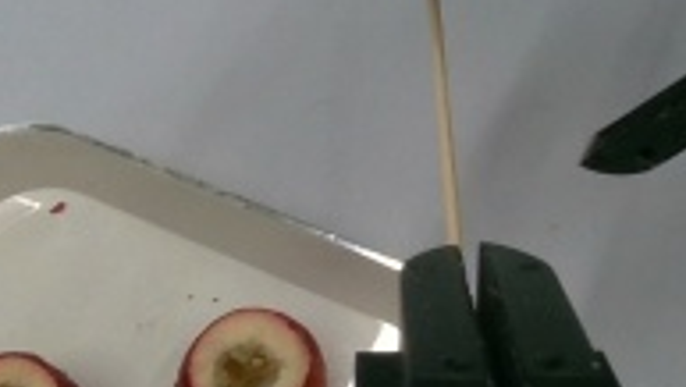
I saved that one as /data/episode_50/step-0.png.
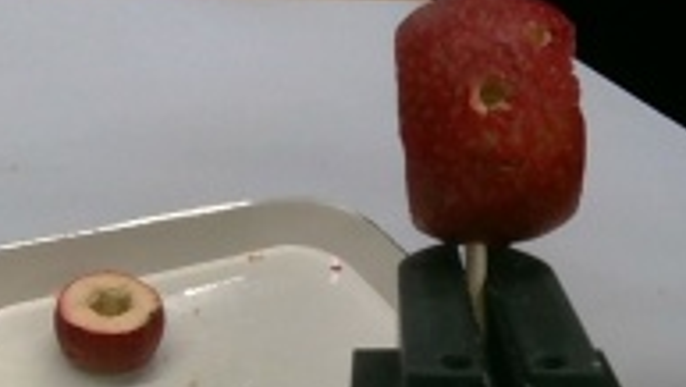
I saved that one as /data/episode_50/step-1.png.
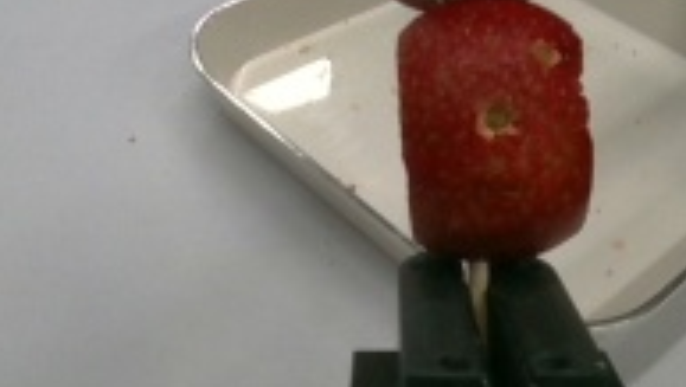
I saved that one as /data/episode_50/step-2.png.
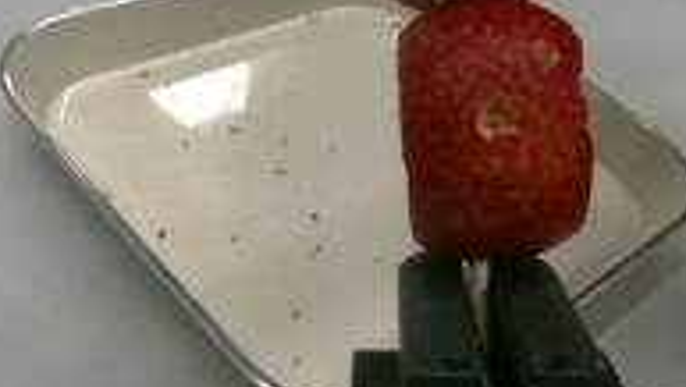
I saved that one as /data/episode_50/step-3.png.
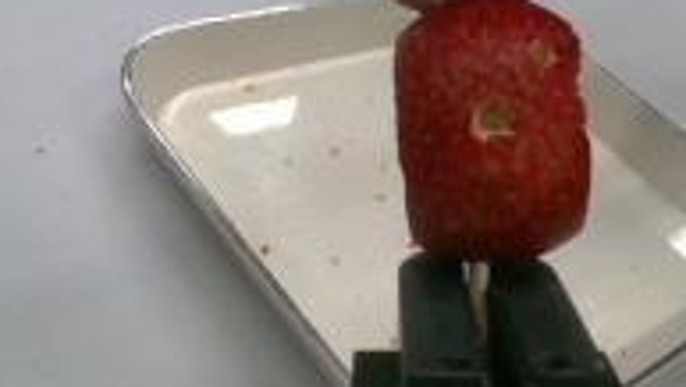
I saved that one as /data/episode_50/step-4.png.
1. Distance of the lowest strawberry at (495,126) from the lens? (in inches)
About 3.5 inches.
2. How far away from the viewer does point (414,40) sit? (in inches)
Roughly 3.7 inches from the viewpoint.
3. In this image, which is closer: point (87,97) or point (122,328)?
Point (122,328) is the nearer one.
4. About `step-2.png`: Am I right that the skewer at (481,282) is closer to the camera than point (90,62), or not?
Yes.
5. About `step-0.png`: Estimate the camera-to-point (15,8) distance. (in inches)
About 10.2 inches from the camera.
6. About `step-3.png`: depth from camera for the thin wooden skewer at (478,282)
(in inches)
Its depth is about 3.8 inches.
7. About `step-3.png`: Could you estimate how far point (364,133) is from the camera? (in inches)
The camera is 9.1 inches from point (364,133).
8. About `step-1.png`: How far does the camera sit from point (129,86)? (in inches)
Approximately 14.6 inches.
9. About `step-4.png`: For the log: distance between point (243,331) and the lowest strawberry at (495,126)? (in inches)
3.9 inches
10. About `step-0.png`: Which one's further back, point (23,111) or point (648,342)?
Point (23,111) is farther.
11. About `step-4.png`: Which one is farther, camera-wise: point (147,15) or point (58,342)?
Farther: point (147,15)
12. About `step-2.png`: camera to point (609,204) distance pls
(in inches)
8.0 inches from the camera.
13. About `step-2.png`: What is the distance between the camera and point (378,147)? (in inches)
About 8.5 inches.
